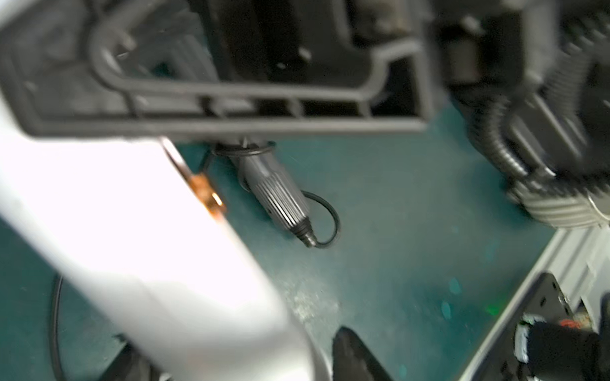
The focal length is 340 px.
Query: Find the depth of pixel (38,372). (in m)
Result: 0.20
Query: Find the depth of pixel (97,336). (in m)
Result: 0.22
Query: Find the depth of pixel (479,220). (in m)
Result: 0.47
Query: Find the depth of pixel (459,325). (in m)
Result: 0.42
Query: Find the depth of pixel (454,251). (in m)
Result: 0.43
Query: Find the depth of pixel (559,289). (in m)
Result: 0.52
